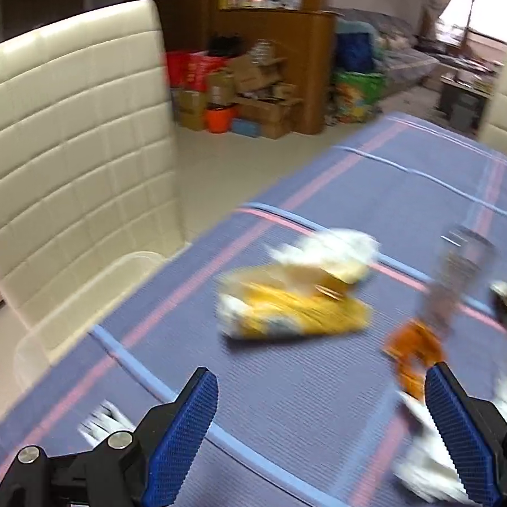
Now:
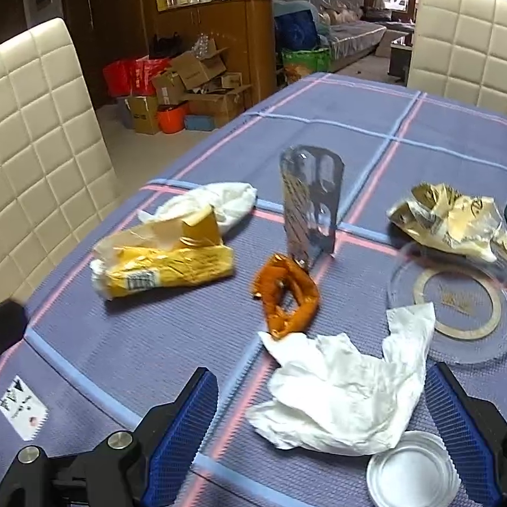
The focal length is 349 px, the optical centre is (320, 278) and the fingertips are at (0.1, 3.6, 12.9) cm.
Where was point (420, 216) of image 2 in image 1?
out of view
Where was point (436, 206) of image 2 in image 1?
out of view
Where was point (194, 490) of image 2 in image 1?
out of view
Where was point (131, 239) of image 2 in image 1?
[264, 277]
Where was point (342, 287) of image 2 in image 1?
[456, 353]
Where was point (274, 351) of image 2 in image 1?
[417, 411]
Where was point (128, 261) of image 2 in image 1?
[261, 302]
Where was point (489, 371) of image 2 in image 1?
out of view
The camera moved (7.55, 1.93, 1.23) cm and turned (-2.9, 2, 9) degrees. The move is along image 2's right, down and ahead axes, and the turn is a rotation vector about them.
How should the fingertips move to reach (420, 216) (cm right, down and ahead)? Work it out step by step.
Match in image 1: out of view, so can't triangulate
Estimated depth ≈ 19.4 cm
Right of the camera ≈ 5.8 cm
Down from the camera ≈ -3.6 cm
From the fingertips = (right, down, depth) - fingertips = (5.8, -3.6, 19.4) - (0.1, 3.6, 12.9) = (5.7, -7.2, 6.5) cm
Between the fingers? no
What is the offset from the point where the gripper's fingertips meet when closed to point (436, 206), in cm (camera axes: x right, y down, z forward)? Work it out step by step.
Match in image 1: out of view, so can't triangulate
Estimated depth ≈ 19.3 cm
Right of the camera ≈ 6.7 cm
Down from the camera ≈ -4.3 cm
From the fingertips = (right, down, depth) - fingertips = (6.7, -4.3, 19.3) - (0.1, 3.6, 12.9) = (6.6, -7.9, 6.4) cm
Between the fingers? no
